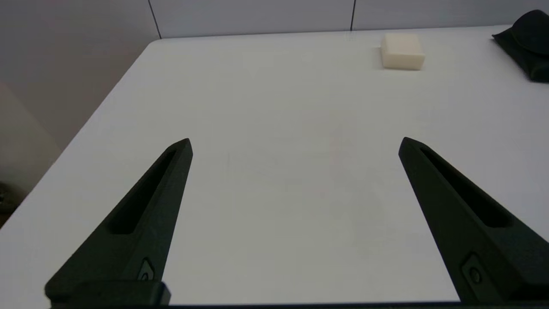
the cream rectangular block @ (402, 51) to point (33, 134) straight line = 0.971 meters
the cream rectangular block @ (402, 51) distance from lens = 0.437 meters
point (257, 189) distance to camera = 0.288 meters
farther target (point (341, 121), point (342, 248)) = Point (341, 121)
